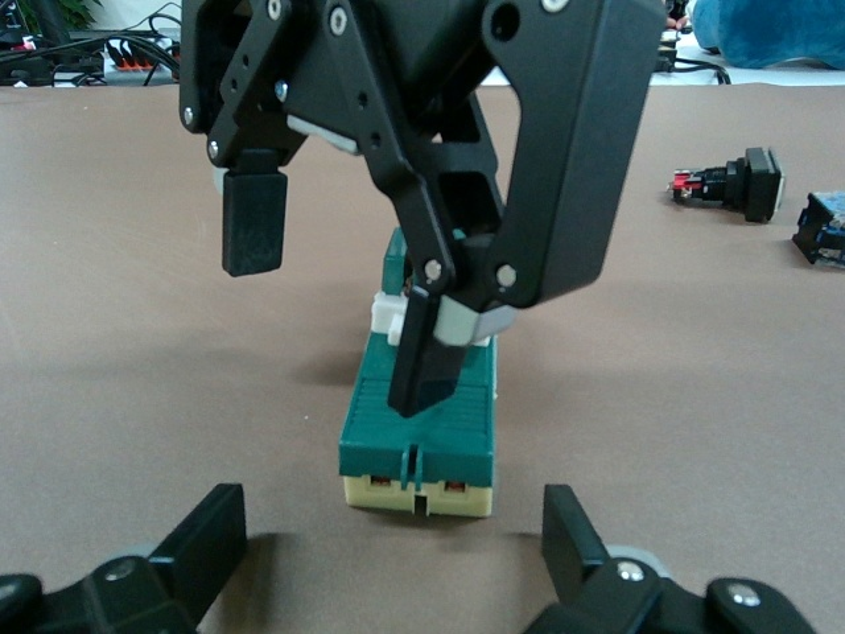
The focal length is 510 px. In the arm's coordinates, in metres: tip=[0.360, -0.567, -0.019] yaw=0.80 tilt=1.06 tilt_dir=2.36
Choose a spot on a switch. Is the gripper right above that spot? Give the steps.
Switch: pixel (420, 429)
Where the gripper would land: (394, 516)
Offset right in the image: about 0.009 m
Offset up in the image: about 0.003 m
Image right, in the arm's axes = (cos(yaw), sin(yaw)) = (cos(0.80), sin(0.80)) = (0.697, 0.717)
Image up, in the arm's axes = (-sin(yaw), cos(yaw)) = (-0.717, 0.697)
Move = offset right * image right + offset up * image up = 0.009 * (0.697, 0.717) + 0.003 * (-0.717, 0.697) = (0.004, 0.009) m
Goal = tip + move = (0.360, -0.567) + (0.004, 0.009) = (0.364, -0.558) m
Distance to move = sqrt(0.004^2 + 0.009^2) = 0.010 m
Lined up (within 0.02 m)? 0.010 < 0.02, so yes
